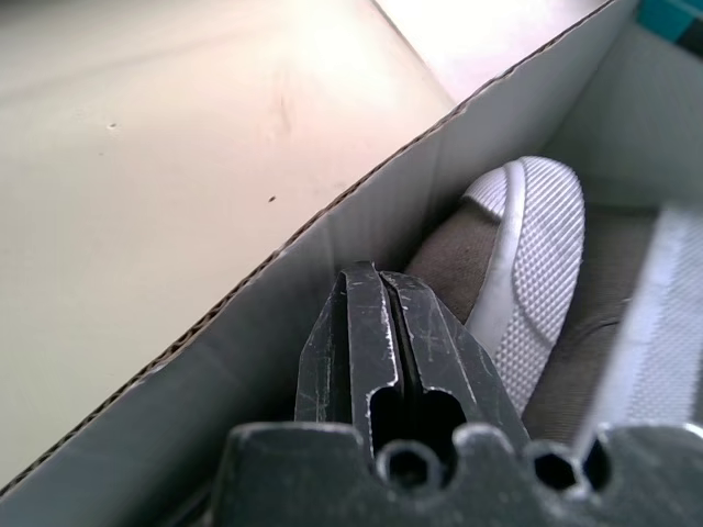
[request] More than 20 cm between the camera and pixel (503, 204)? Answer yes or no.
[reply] No.
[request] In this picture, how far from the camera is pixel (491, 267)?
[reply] 9.5 cm.
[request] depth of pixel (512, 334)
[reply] 9.1 cm.
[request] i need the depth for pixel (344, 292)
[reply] 7.7 cm.
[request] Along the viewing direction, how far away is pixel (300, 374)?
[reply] 6.6 cm.
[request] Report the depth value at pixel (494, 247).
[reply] 9.7 cm.
